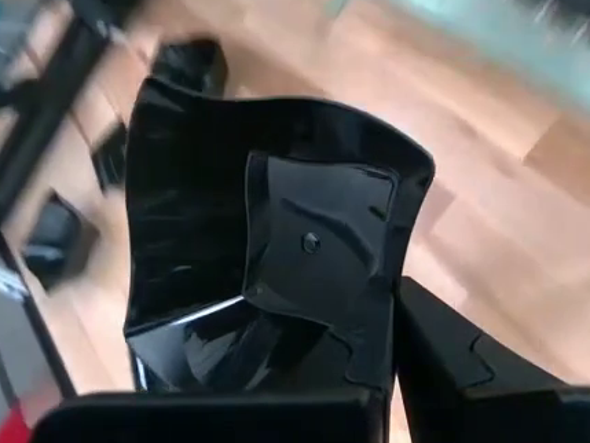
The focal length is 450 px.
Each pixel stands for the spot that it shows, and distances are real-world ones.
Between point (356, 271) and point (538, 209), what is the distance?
0.630 feet

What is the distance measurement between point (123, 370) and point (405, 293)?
1.433 ft

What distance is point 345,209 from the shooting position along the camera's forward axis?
0.401ft

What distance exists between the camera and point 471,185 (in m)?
0.28

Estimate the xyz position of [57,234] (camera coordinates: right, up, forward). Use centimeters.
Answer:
(-25.2, -1.4, 50.9)

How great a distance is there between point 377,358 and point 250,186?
0.08 metres

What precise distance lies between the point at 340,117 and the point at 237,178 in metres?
0.04

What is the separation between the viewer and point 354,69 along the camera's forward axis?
35.0cm

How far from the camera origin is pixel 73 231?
49.8 cm

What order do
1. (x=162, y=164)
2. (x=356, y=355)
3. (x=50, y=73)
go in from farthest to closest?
1. (x=50, y=73)
2. (x=162, y=164)
3. (x=356, y=355)

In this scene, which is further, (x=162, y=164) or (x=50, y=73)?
(x=50, y=73)

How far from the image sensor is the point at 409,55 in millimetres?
323

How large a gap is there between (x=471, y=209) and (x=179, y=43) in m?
0.32

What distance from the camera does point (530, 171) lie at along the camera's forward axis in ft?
0.87

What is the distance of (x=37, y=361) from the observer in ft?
1.81

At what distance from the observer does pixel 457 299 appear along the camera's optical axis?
281 mm

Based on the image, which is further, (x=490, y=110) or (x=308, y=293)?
(x=490, y=110)

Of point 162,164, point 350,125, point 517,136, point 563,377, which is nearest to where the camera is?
point 350,125

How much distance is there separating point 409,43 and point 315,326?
267 millimetres

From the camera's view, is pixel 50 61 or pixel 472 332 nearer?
pixel 472 332

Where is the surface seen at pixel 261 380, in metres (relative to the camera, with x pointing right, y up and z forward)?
(-0.009, -0.046, 0.131)

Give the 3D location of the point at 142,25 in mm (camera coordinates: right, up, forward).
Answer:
(-170, 222, 523)

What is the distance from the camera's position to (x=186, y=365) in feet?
0.47
